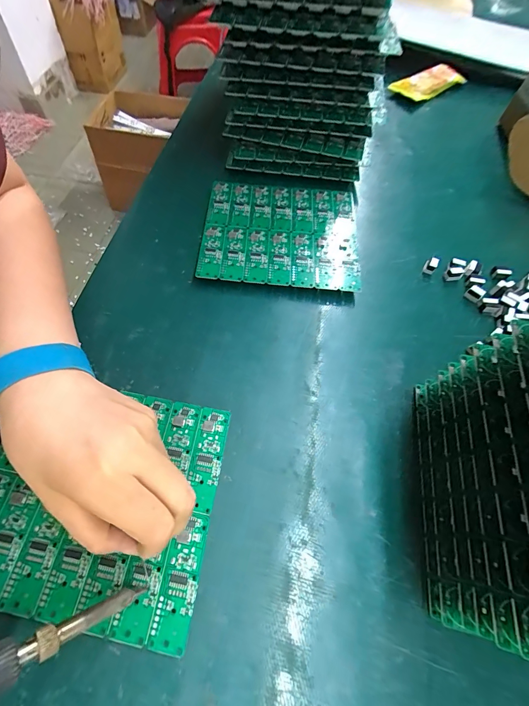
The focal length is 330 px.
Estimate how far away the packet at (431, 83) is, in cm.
49.5
